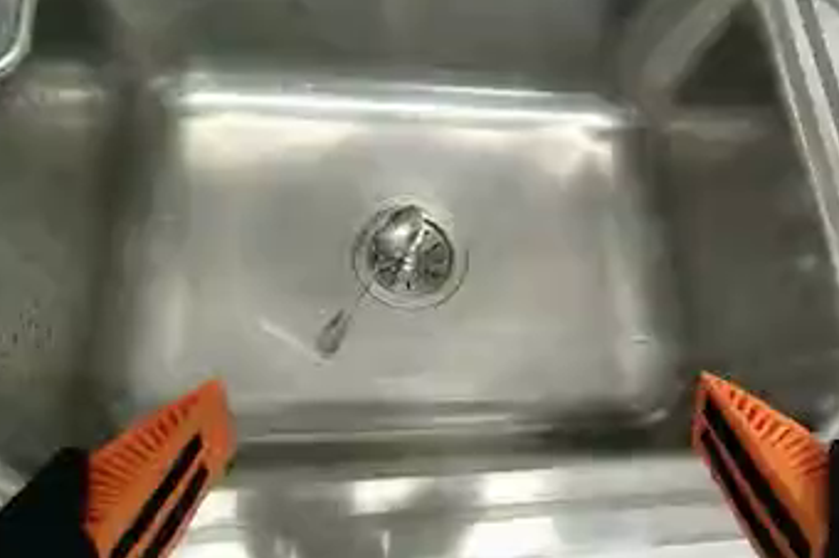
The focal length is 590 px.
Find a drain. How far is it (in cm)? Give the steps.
Location: (415, 275)
Opposite edges: (384, 207), (426, 305)
Apparent span = √((426 − 384)² + (305 − 207)²) = 107 px
Actual span ≈ 10.6 cm
Depth = focal length × actual span ÷ apparent span = 590 × 10.6 ÷ 107 = 58.4 cm
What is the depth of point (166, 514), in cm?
14.6
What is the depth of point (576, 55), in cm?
59.5
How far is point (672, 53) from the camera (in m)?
0.561
